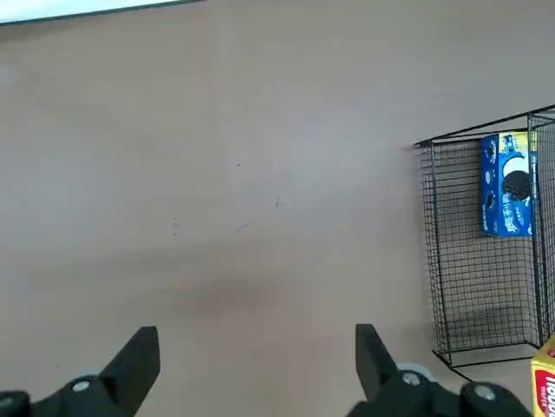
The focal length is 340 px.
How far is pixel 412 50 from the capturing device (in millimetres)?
601

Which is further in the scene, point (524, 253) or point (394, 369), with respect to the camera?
point (524, 253)

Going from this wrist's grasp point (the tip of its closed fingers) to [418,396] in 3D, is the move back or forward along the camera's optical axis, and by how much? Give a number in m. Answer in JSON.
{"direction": "back", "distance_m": 0.067}

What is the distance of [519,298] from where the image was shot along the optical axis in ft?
2.040

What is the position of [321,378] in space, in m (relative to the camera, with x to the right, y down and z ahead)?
(0.081, 0.320, 0.637)

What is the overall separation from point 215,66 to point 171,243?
334 millimetres

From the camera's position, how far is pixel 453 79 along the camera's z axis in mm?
604

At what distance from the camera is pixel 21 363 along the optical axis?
25.13 inches

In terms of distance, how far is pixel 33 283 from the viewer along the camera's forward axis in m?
0.630

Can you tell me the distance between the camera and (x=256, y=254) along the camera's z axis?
0.625 meters

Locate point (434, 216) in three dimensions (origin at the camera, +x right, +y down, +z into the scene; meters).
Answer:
(0.287, 0.012, 0.618)

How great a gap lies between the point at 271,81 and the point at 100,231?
1.384ft

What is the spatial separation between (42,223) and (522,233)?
849mm

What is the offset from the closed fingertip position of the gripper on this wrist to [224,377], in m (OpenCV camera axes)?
(-0.096, 0.265, 0.482)

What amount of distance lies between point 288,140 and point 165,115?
23.0 centimetres

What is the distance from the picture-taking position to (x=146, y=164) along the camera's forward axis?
61.7 centimetres

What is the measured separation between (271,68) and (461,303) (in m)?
0.559

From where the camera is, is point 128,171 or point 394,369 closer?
point 394,369

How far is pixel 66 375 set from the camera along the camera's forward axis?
25.17 inches

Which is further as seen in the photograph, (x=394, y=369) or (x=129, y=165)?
(x=129, y=165)

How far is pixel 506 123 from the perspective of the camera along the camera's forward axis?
1.987ft

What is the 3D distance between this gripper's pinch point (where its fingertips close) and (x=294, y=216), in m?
0.468

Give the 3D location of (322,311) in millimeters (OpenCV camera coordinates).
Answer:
(82, 190, 630)

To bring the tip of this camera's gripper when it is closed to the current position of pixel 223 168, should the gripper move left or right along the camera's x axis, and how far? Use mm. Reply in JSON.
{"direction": "left", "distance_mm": 93}

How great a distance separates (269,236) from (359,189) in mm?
187
